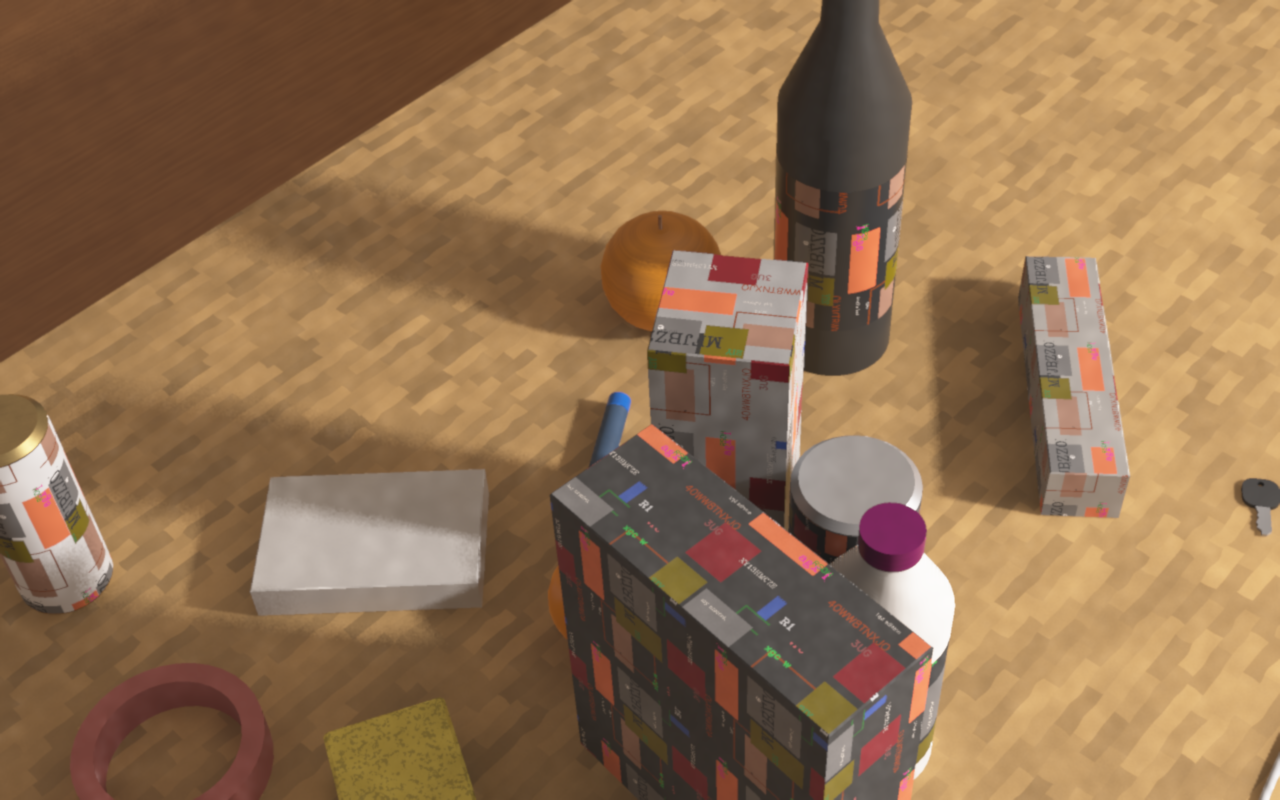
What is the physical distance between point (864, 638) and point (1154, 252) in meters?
0.55

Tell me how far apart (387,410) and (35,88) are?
1.70 metres

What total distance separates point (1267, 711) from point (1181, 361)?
10.11 inches

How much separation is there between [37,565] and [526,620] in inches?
10.58

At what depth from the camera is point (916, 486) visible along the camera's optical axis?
0.83 metres

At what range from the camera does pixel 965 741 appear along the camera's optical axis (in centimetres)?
86.6

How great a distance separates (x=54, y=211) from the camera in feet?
7.53

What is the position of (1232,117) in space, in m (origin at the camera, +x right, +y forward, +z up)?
(0.432, 1.211, 0.206)

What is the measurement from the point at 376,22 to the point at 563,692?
1874mm

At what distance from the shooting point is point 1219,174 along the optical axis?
1168mm

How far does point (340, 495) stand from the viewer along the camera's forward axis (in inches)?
38.07

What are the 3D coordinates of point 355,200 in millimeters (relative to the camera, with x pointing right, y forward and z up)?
(-203, 1187, 143)

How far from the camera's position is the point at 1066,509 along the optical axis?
960 millimetres

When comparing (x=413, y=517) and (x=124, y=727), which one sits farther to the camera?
(x=413, y=517)

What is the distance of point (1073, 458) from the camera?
0.94 m

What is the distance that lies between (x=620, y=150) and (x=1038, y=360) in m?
0.37

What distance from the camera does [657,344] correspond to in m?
0.80

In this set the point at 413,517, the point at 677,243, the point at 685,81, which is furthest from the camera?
the point at 685,81

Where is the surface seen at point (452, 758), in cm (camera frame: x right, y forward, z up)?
(-9.4, 83.1, -17.9)

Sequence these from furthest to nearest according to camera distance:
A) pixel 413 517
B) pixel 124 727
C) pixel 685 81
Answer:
pixel 685 81, pixel 413 517, pixel 124 727

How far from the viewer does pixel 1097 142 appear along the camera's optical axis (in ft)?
3.93

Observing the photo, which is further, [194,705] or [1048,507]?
[1048,507]
